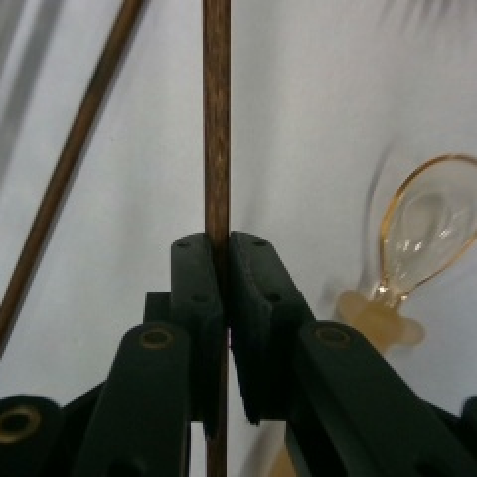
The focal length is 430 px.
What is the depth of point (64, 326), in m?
0.151
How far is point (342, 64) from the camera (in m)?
0.144
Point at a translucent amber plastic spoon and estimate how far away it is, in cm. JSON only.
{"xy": [442, 205], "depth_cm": 14.2}
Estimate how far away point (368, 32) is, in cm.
14.4
